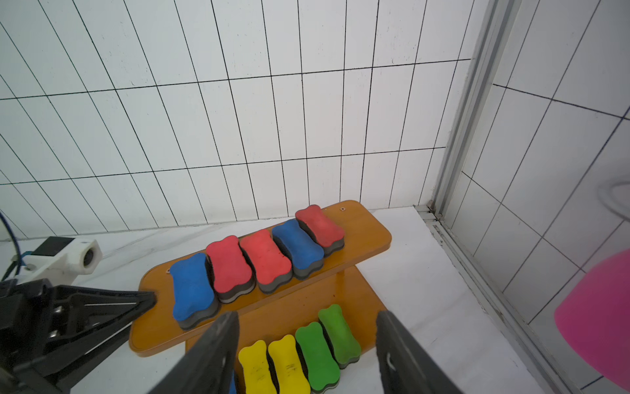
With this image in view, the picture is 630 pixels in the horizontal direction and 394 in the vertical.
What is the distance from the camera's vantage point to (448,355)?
304 millimetres

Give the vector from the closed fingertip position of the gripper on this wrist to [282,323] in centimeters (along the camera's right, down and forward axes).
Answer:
(-3.8, 13.0, 24.2)

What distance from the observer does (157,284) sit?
243 mm

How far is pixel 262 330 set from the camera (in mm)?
334

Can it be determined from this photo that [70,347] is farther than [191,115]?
No

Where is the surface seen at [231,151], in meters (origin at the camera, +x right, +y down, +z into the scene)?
(-0.168, -0.096, 0.493)

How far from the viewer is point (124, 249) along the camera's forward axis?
52.1 cm

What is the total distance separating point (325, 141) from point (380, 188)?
180mm

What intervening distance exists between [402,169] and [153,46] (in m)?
0.53

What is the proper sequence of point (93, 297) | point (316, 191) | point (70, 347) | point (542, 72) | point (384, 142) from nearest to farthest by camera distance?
1. point (70, 347)
2. point (93, 297)
3. point (542, 72)
4. point (384, 142)
5. point (316, 191)

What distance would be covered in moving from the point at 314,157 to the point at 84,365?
434mm

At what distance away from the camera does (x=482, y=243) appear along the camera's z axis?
0.45 m

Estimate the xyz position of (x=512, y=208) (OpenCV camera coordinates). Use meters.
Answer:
(0.361, 0.019, 0.386)

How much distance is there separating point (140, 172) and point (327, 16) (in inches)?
19.45

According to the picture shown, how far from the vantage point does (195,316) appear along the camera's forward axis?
0.20 metres

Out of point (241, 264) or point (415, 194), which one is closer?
point (241, 264)

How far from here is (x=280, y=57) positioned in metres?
0.39

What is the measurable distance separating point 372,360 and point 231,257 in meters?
0.24

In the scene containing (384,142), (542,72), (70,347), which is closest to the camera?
(70,347)

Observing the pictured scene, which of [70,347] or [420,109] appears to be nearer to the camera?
[70,347]

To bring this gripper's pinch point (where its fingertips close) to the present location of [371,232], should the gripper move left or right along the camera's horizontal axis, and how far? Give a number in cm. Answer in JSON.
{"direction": "right", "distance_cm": 8.0}

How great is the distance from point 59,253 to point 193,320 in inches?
6.35

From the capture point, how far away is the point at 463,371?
0.947 ft

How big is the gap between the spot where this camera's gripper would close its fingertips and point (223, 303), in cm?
15.7

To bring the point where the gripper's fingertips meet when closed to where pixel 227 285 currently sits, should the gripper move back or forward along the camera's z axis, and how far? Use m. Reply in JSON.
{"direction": "forward", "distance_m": 0.123}

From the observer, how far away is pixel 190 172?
0.52 m

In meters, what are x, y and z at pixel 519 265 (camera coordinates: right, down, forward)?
(0.368, 0.110, 0.380)
